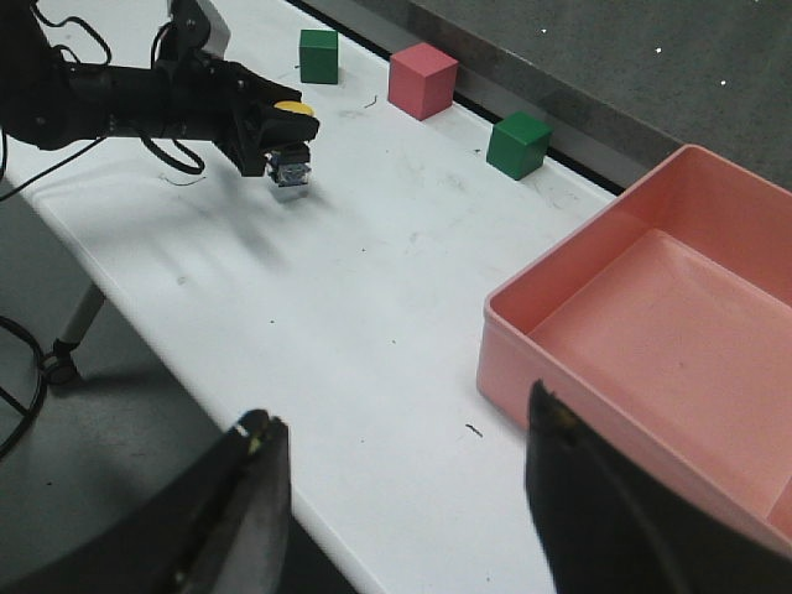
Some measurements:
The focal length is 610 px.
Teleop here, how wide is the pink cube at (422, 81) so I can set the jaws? Somewhere near 8 cm.
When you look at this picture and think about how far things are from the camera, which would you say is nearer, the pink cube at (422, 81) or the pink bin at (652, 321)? The pink bin is closer to the camera.
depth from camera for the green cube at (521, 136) About 66 cm from the camera.
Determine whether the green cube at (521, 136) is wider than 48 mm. Yes
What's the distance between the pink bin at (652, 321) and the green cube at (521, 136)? Looks like 24 cm.
